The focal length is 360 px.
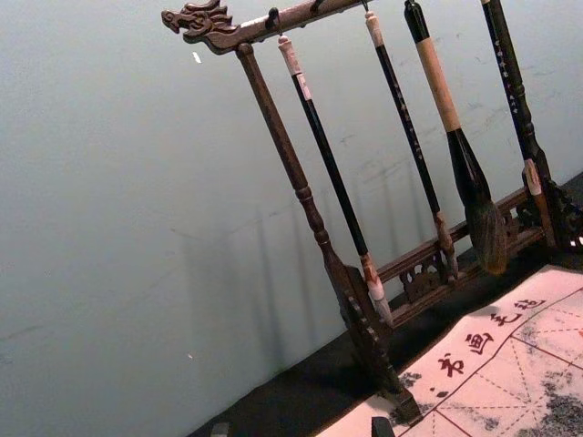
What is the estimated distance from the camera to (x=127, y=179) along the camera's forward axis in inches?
13.12

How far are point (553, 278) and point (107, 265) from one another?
380 mm

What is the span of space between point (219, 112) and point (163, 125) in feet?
0.18

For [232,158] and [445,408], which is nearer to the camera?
[445,408]

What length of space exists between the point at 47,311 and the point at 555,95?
0.67 meters

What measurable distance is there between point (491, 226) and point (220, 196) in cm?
24.6

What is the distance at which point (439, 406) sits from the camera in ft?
0.71

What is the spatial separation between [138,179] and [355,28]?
0.26m

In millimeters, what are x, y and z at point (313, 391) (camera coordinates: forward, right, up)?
(278, 16, -139)

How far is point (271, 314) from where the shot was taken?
1.291 ft

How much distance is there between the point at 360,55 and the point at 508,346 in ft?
0.94

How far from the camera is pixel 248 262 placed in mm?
387

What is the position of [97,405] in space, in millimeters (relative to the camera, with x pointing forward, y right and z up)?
(353, -195, -191)

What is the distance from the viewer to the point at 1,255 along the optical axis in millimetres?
310

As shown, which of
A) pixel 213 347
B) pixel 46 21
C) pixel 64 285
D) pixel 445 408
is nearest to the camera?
pixel 445 408

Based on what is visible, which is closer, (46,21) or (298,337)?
(46,21)

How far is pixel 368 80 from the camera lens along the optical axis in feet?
1.20

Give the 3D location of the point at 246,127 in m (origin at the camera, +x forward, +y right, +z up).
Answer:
(0.367, -0.048, 0.087)

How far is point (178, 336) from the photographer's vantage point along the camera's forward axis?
14.63 inches

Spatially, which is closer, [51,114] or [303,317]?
[51,114]

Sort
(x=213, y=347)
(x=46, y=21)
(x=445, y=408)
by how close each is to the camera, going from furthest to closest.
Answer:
(x=213, y=347)
(x=46, y=21)
(x=445, y=408)

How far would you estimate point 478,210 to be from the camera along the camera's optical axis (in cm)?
25.3

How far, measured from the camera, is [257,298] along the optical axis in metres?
0.39
